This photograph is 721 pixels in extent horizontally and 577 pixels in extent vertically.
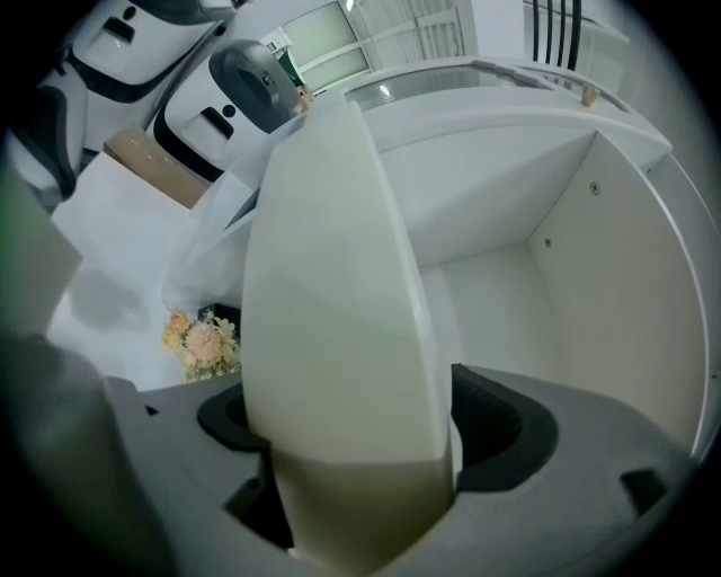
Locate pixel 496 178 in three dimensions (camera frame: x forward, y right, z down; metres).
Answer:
(0.128, 0.136, -0.106)

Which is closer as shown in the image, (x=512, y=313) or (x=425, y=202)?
(x=425, y=202)

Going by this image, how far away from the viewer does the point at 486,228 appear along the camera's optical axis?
0.681 ft

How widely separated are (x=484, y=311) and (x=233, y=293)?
488 mm

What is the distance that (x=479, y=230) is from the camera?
21.2 cm

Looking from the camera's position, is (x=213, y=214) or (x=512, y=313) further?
(x=213, y=214)

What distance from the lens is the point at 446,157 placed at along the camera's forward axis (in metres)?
0.11

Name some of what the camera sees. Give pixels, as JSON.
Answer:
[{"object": "slab", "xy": [337, 303]}]

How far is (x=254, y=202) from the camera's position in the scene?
0.961ft

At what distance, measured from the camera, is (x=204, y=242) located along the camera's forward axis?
0.24 meters

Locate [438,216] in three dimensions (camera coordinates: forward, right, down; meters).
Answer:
(0.183, 0.091, -0.078)

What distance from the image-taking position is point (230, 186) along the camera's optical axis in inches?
12.18

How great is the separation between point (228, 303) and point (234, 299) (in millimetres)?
51

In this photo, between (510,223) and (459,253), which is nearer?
(510,223)

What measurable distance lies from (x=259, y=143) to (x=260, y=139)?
0.035 feet

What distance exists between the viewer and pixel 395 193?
14.6 cm

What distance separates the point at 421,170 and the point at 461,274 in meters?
0.22

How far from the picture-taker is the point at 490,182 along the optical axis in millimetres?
133
